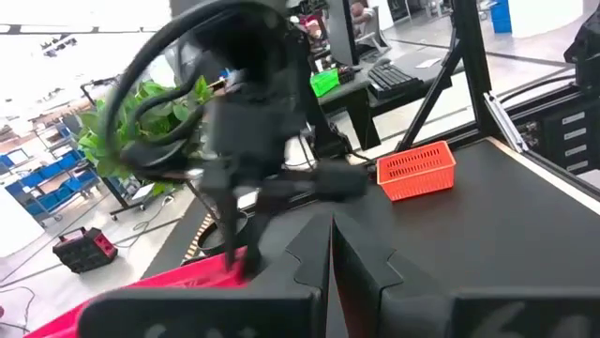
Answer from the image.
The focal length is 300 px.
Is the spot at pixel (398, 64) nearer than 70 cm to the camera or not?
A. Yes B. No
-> B
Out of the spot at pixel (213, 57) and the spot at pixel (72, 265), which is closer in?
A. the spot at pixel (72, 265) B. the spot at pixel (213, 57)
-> B
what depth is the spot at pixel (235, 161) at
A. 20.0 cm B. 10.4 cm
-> A
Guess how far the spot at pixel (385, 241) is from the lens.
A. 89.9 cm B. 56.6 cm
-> B
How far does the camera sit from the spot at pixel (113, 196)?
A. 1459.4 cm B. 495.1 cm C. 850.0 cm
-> B
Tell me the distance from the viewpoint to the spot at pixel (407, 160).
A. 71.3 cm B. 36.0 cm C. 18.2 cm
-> A
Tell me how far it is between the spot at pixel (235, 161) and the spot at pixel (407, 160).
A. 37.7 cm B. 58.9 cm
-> B
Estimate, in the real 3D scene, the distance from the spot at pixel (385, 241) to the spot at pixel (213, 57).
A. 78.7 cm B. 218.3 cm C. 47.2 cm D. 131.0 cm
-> C
